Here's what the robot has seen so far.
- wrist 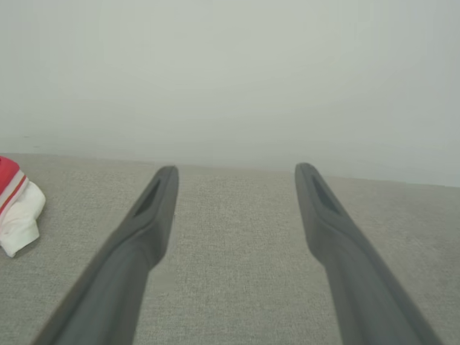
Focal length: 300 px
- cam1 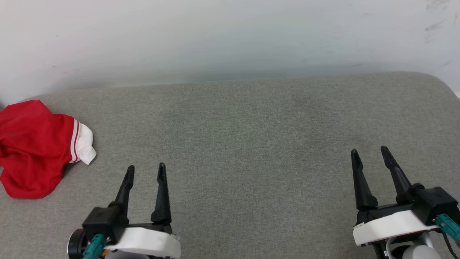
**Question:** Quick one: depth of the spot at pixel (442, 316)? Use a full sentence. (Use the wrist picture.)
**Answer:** The z-distance from the camera to the spot at pixel (442, 316) is 275mm.

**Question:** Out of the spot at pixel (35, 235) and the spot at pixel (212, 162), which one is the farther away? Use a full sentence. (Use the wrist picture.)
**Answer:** Between the spot at pixel (35, 235) and the spot at pixel (212, 162), the greater distance from the camera belongs to the spot at pixel (212, 162).

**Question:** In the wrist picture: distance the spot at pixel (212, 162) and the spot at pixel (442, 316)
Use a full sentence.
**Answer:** Taking depth into account, the spot at pixel (212, 162) and the spot at pixel (442, 316) are 513mm apart.

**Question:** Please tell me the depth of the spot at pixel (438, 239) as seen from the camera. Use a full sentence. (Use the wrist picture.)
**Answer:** Relative to the camera, the spot at pixel (438, 239) sits at a depth of 376mm.

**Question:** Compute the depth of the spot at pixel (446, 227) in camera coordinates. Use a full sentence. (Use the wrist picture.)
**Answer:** Relative to the camera, the spot at pixel (446, 227) sits at a depth of 404mm.

